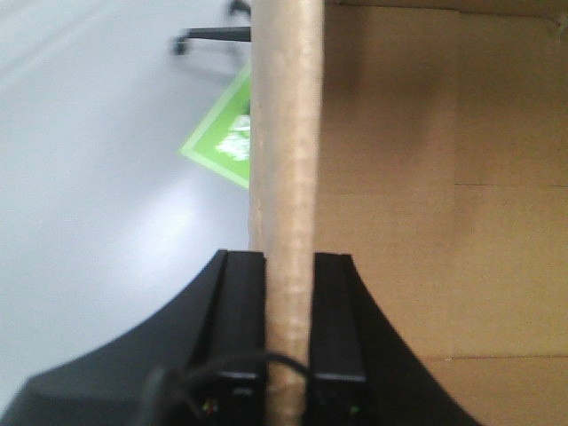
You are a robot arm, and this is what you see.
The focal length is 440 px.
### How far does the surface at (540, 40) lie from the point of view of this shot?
37.8 centimetres.

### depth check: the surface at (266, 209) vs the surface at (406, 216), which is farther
The surface at (406, 216).

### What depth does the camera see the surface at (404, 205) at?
30.6 centimetres.

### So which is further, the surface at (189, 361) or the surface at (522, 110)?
The surface at (522, 110).

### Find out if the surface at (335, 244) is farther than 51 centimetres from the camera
No.

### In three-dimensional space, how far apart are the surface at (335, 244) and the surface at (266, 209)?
21.7 centimetres.

